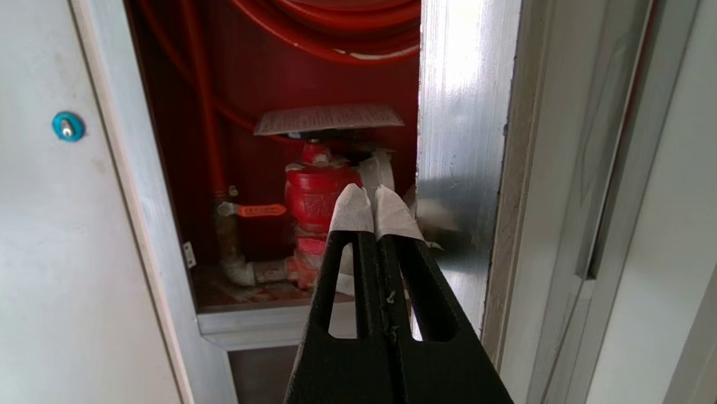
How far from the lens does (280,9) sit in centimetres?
58.2

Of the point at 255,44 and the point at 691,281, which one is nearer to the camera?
the point at 691,281

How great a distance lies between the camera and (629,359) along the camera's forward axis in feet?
2.281

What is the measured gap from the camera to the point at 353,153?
70.5cm

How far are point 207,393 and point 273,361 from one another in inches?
5.08

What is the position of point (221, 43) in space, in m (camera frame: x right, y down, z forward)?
(-0.205, -0.236, 0.658)

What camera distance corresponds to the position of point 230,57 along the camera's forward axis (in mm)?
669

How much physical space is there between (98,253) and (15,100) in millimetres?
306

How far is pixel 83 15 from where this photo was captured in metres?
0.654

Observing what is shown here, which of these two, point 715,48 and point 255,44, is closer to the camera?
point 715,48

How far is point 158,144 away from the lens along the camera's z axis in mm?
547

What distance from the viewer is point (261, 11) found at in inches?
22.63

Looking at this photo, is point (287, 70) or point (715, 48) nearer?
point (715, 48)

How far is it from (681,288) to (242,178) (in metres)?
0.644

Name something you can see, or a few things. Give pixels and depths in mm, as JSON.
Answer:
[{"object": "white printed sheet", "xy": [328, 119], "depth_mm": 624}]

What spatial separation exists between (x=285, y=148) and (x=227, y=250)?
0.191 metres

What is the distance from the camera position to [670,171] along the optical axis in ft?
1.908

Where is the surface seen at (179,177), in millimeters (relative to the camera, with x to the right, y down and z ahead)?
(-281, -38, 683)
